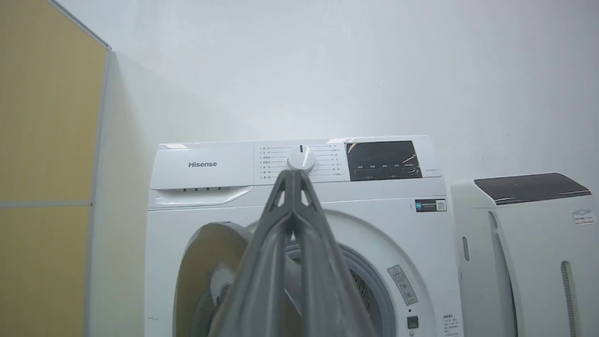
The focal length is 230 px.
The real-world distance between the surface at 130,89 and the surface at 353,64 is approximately 96 centimetres.
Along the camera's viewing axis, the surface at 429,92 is 98 centimetres out.
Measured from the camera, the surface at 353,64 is 99 centimetres away.
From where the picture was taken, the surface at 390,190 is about 46 centimetres away.
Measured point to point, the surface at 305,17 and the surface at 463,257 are 114 centimetres apart.
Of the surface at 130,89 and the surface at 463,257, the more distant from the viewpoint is the surface at 130,89.
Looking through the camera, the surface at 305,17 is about 100 centimetres away.
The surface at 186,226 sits 43 centimetres from the camera.
